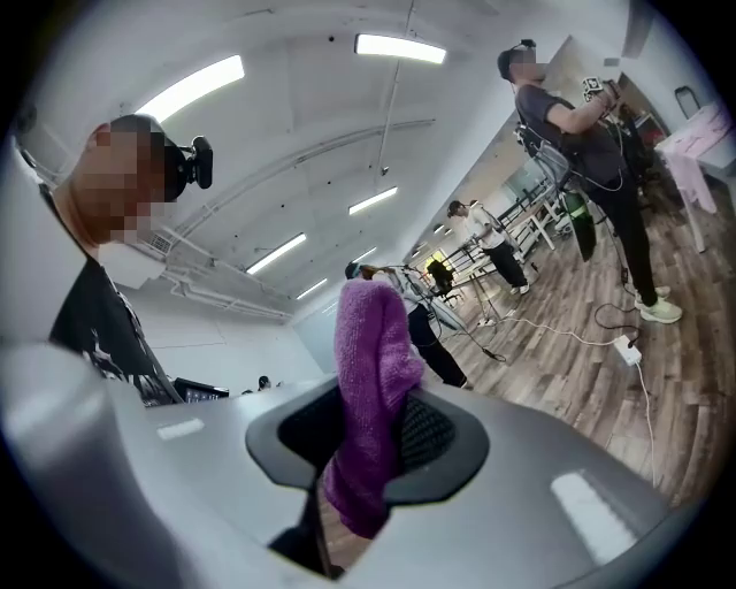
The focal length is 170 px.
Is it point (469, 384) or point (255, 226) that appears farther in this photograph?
point (255, 226)

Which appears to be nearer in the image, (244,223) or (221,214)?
(221,214)

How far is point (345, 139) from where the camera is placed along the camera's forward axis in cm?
211.1

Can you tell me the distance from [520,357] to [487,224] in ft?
5.292

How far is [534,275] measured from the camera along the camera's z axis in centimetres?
203.1

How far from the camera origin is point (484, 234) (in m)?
1.951

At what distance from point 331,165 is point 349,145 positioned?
1.510 feet

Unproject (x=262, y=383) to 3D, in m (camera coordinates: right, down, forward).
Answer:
(-1.840, 1.572, 2.444)

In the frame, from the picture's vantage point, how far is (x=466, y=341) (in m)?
2.029

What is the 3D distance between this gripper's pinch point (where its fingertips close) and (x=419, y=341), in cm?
135.1

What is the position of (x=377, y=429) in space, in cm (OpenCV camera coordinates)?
(0.3, 7.9, 8.3)

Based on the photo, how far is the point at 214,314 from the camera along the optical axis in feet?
8.888

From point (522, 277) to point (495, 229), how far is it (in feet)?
2.410

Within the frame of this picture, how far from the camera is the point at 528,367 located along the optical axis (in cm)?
96.7

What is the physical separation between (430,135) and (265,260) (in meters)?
4.151

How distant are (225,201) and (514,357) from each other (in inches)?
144.02

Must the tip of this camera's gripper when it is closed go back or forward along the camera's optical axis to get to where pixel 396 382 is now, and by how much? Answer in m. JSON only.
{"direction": "back", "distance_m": 0.021}

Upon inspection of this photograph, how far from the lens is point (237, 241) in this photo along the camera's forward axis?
2746mm

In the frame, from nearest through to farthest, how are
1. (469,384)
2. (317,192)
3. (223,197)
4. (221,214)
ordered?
(469,384) → (223,197) → (221,214) → (317,192)

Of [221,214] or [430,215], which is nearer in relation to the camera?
[221,214]

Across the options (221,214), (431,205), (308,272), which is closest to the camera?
(221,214)

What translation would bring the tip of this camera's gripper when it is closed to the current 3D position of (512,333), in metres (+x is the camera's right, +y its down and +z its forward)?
(1.424, 0.381, 1.355)

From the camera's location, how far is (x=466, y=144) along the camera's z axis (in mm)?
2483

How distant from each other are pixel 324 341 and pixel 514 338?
4.902 m

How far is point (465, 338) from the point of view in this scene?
210.5 cm

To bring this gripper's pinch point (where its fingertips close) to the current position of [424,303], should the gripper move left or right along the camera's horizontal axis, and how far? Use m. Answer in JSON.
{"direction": "right", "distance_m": 0.427}

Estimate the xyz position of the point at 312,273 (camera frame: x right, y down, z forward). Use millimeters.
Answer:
(-1995, -567, 5604)
